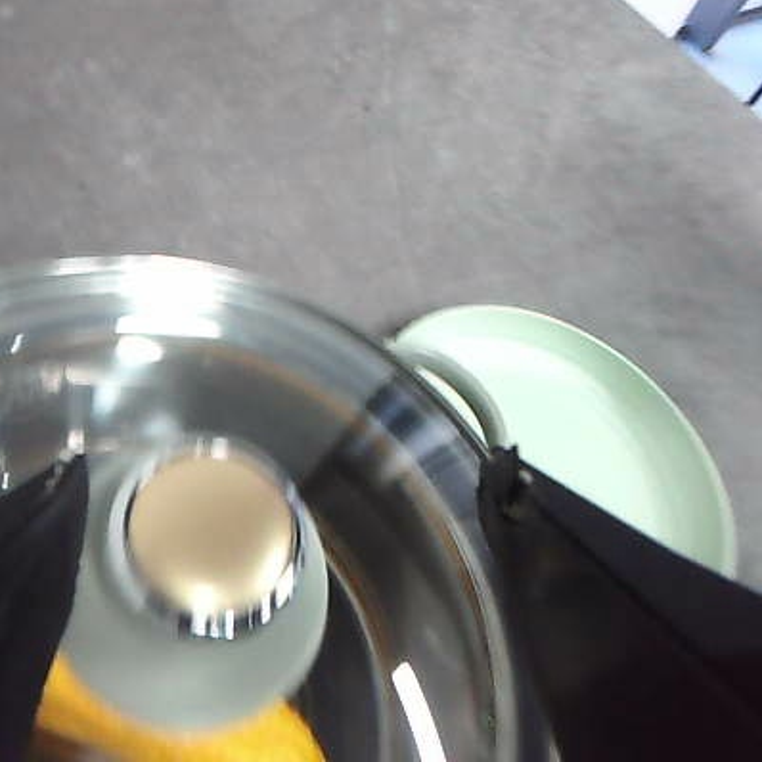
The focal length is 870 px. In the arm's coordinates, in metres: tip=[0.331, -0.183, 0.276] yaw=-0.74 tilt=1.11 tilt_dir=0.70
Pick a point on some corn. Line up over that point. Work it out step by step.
Corn: at (112, 728)
Where the gripper would land: (190, 691)
Gap right in the image ≈ -0.016 m
Gap up in the image ≈ -0.008 m
Image right, in the arm's axes = (cos(yaw), sin(yaw)) = (cos(-0.74), sin(-0.74)) = (0.738, -0.674)
Image up, in the arm's axes = (-sin(yaw), cos(yaw)) = (0.674, 0.738)
Move = gap right × image right + gap up × image up = -0.016 × (0.738, -0.674) + (-0.008) × (0.674, 0.738) = (-0.017, 0.005) m
Goal = tip + move = (0.331, -0.183) + (-0.017, 0.005) = (0.314, -0.178) m
Length of the move = √((-0.017)² + 0.005²) = 0.018 m
Lined up before moving (within 0.02 m)? 0.018 < 0.02, so yes
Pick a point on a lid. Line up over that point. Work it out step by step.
Lid: at (140, 475)
Where the gripper would land: (190, 691)
Gap right in the image ≈ -0.018 m
Gap up in the image ≈ 0.039 m
Image right, in the arm's axes = (cos(yaw), sin(yaw)) = (cos(-0.74), sin(-0.74)) = (0.738, -0.674)
Image up, in the arm's axes = (-sin(yaw), cos(yaw)) = (0.674, 0.738)
Move = gap right × image right + gap up × image up = -0.018 × (0.738, -0.674) + 0.039 × (0.674, 0.738) = (0.013, 0.041) m
Goal = tip + move = (0.331, -0.183) + (0.013, 0.041) = (0.344, -0.142) m
Length of the move = √(0.013² + 0.041²) = 0.043 m
Lined up before moving (within 0.02 m)? 0.043 ≥ 0.02, so no
